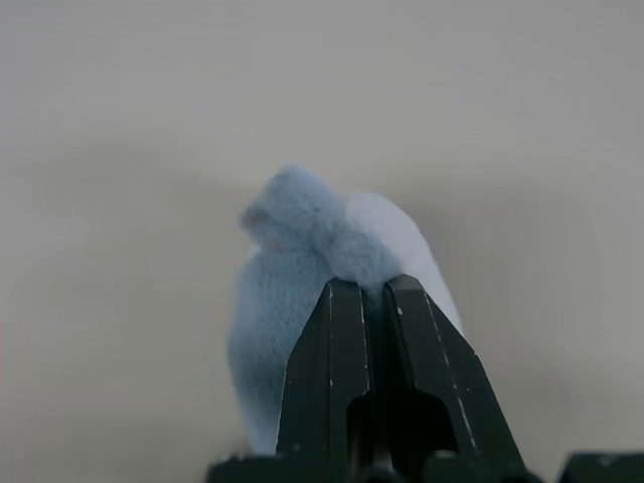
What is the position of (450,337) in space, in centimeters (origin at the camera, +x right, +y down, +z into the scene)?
(2.3, 1.7, 6.8)

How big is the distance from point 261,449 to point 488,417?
0.208 ft

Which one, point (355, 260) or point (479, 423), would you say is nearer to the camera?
point (479, 423)

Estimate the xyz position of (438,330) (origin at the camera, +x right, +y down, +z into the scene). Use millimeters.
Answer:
(21, 16, 69)

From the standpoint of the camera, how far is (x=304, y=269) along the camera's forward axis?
0.094 meters

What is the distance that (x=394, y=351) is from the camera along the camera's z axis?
0.227 ft

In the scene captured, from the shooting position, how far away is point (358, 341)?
6.6 cm

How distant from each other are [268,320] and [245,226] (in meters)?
0.025

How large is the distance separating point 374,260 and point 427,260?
0.022m

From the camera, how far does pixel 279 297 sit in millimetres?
95

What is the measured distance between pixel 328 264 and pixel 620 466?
0.059m

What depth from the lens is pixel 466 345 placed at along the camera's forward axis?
0.067 meters

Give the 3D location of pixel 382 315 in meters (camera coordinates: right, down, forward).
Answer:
(0.014, 0.015, 0.082)

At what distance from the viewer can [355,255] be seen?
0.285 feet

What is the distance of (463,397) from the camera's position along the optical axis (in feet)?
0.193

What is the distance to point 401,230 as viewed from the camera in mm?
95

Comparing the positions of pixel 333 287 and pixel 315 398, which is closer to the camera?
pixel 315 398

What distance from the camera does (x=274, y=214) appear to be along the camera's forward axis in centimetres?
9.6

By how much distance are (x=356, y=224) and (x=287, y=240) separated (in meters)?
0.018

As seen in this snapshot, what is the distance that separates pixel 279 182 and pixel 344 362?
50 mm

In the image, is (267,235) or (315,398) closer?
(315,398)
